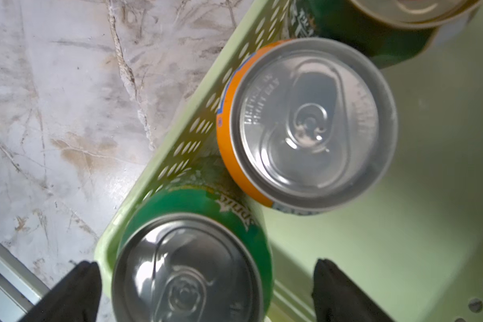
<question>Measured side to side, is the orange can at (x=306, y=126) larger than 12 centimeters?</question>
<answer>no</answer>
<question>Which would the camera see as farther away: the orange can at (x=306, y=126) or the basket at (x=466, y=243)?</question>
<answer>the basket</answer>
